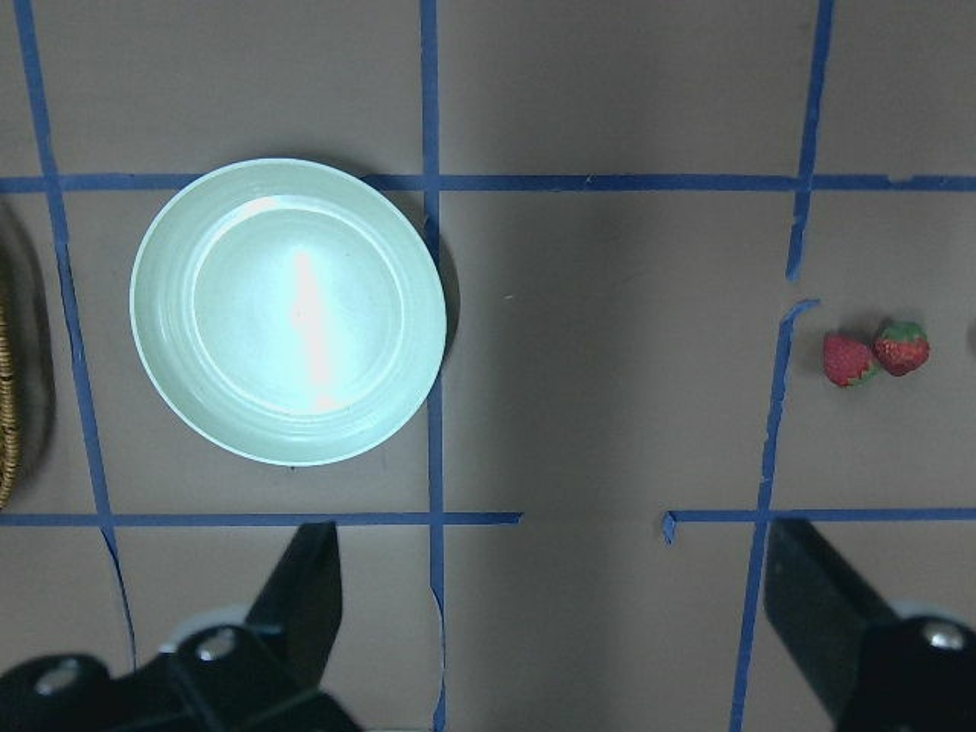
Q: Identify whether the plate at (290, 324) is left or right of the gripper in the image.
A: Left.
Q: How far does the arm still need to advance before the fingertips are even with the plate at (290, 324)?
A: 31.4 centimeters.
